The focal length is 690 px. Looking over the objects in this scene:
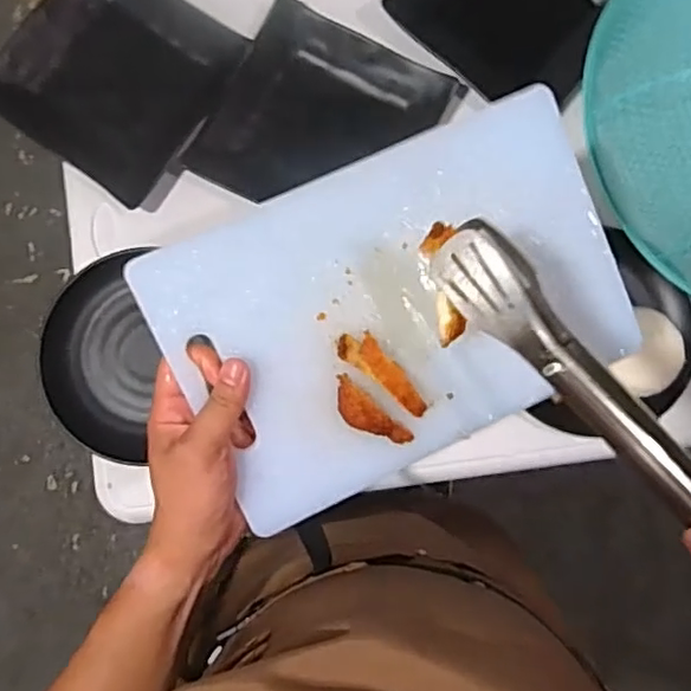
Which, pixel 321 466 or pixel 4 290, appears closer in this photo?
pixel 321 466

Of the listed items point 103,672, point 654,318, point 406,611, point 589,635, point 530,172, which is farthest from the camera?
point 589,635

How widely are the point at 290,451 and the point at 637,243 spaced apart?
1.594ft

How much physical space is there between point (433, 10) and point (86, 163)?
0.413 meters

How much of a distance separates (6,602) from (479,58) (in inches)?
51.26

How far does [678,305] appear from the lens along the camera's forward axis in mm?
730

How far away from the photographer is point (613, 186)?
28.54 inches

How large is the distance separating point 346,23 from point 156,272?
0.465 m

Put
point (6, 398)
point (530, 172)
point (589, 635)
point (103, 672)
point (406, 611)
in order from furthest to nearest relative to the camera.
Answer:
point (6, 398)
point (589, 635)
point (530, 172)
point (103, 672)
point (406, 611)

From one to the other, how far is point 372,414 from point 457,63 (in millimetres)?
508

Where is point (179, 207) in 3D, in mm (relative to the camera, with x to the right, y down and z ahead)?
(-180, -149, 747)

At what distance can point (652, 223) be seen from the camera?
71.4 centimetres

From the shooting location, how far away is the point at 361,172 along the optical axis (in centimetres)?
43.1

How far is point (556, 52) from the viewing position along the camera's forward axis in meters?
0.774

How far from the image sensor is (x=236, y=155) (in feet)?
2.420

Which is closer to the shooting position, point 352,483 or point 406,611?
point 406,611

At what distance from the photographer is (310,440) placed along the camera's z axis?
0.438 meters

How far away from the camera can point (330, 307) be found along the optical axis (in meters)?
0.433

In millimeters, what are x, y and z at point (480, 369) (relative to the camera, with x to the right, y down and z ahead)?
(91, 16, 464)

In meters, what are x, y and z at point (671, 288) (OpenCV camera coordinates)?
(0.346, -0.061, 0.732)

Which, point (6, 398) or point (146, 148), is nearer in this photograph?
point (146, 148)

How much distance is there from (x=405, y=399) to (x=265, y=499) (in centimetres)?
11.0

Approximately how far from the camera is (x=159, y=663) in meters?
0.423
